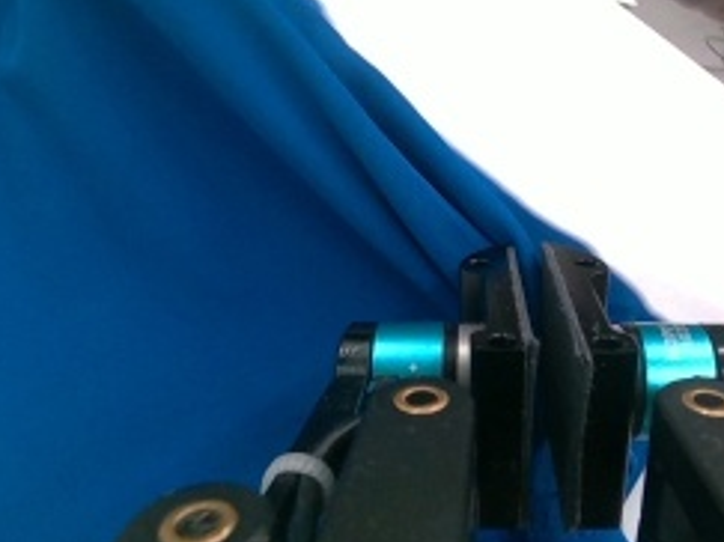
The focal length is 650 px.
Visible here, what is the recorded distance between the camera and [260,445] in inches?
5.90

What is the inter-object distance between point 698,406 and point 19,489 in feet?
0.394

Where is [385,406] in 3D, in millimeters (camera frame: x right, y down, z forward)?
(3, 15, 72)

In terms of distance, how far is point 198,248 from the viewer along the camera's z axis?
17.3 centimetres

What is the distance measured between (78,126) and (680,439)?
0.164 m

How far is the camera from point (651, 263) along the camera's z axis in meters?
0.236

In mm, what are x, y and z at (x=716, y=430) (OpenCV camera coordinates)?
(37, 17, 63)

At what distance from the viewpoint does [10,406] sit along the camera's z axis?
5.46 inches

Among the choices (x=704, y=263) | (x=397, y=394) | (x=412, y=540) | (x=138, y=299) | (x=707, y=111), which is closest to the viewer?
(x=412, y=540)

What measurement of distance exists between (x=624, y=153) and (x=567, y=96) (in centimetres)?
3.9

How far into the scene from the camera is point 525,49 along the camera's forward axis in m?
0.313

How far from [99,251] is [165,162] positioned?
1.10 inches

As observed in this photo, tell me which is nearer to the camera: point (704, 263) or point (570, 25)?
point (704, 263)

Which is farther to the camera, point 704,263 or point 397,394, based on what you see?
point 704,263

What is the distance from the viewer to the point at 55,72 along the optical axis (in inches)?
7.09

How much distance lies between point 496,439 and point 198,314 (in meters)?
0.102

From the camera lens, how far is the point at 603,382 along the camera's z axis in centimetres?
7.8

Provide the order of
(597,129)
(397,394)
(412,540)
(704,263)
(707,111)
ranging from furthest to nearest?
(707,111)
(597,129)
(704,263)
(397,394)
(412,540)

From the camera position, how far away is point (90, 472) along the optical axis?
0.137 metres

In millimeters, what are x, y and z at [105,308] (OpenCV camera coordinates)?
(-58, 9, 161)

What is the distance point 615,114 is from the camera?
299 millimetres

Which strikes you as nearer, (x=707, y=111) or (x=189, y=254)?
(x=189, y=254)

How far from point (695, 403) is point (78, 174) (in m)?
0.157
